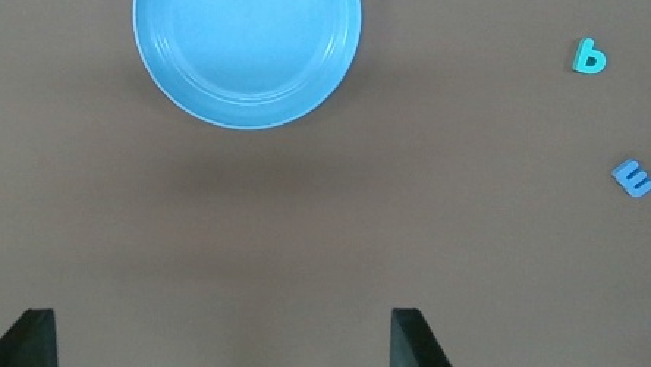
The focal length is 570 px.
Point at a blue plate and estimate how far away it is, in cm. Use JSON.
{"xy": [248, 3], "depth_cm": 50.7}
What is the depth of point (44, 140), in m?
0.550
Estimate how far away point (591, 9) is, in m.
0.508
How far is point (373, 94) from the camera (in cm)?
53.2
